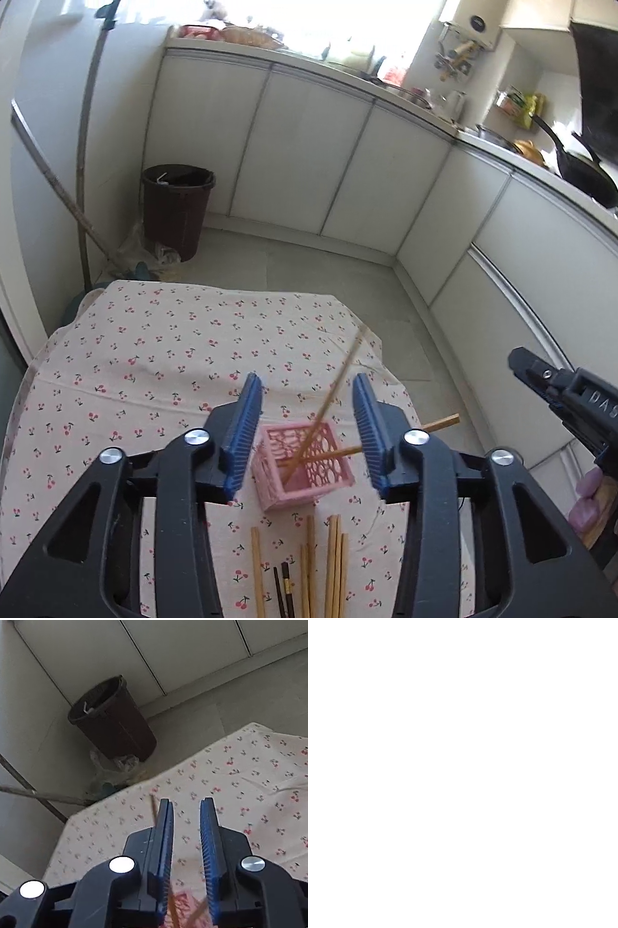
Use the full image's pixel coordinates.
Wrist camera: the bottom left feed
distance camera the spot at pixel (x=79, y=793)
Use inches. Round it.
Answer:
43in
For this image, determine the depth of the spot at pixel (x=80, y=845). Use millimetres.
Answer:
587mm
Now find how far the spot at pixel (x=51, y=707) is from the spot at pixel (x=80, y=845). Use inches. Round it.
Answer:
29in
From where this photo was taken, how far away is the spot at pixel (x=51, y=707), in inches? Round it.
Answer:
44in
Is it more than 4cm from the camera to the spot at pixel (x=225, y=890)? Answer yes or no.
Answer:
Yes
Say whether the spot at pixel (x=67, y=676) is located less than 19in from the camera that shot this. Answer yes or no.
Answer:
No
